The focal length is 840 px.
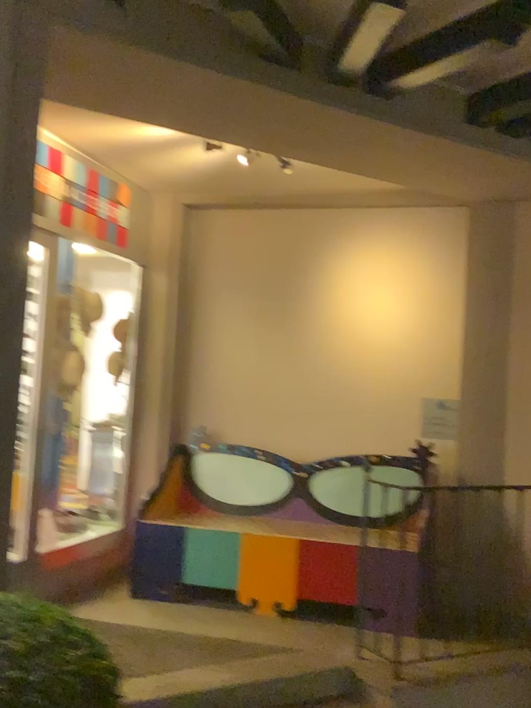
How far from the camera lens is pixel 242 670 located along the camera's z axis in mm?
3754

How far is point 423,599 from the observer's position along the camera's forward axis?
14.8ft

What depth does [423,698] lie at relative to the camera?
379 centimetres

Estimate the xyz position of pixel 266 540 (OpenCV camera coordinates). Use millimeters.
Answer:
(6, 1048, 4731)

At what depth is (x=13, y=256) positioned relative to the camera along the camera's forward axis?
2723mm

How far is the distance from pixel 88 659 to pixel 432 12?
2356mm

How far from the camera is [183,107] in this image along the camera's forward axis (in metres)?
3.63

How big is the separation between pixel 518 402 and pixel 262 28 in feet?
8.83

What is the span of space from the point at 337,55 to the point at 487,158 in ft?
3.92

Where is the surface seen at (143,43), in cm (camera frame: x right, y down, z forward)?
(-44, -112, 305)

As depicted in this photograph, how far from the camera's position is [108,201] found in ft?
16.4

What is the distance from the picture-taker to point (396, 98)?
11.6 ft

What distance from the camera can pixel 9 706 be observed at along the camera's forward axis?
78.3 inches

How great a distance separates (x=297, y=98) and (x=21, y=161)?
123 cm

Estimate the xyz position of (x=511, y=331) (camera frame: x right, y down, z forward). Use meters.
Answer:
(1.45, -0.13, 4.92)

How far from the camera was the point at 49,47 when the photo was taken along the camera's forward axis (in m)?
3.00

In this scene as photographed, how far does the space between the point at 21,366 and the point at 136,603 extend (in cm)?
237

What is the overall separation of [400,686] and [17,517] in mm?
1942
